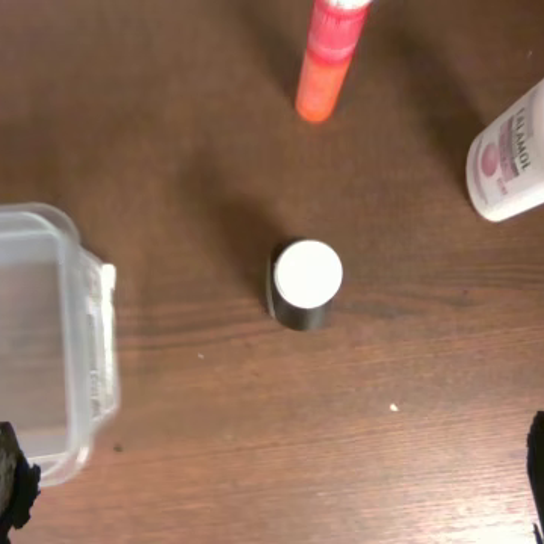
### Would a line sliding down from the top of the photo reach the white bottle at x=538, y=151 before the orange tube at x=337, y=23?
No.

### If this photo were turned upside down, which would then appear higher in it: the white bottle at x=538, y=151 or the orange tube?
The white bottle.

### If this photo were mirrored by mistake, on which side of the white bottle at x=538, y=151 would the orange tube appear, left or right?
Right.

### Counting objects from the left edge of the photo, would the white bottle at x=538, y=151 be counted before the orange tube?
No.

